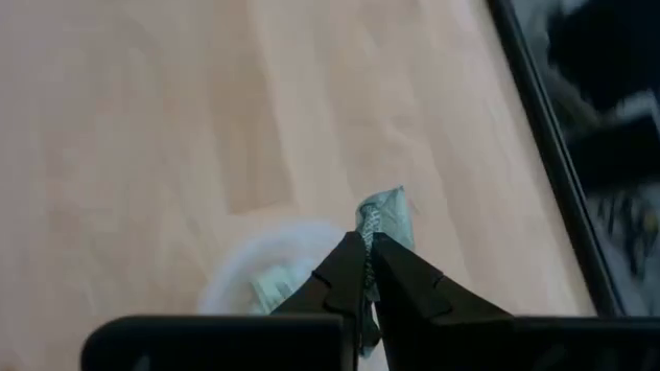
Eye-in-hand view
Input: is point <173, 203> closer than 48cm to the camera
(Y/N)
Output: Y.
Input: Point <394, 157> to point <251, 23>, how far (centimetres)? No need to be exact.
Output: Measured in 3D, the distance from point <394, 157> to point <251, 23> is 16cm.
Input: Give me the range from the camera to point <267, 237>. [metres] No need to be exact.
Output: From the lens, point <267, 237> is about 0.23m away.
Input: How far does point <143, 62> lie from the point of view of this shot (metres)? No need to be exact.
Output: Point <143, 62> has a depth from the camera of 0.23m.
